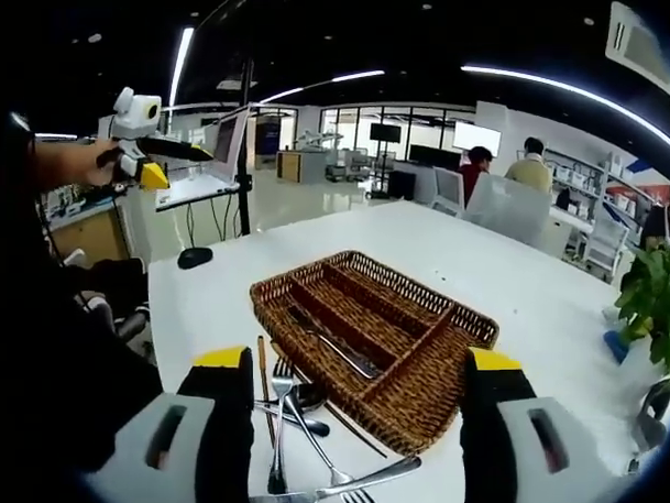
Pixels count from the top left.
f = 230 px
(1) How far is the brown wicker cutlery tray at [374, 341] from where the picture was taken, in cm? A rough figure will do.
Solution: 29
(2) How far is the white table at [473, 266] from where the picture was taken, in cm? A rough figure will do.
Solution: 58
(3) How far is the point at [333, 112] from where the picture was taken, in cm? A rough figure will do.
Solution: 579
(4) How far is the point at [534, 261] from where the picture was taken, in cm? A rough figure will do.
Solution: 63
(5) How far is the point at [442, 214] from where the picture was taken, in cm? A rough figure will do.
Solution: 104
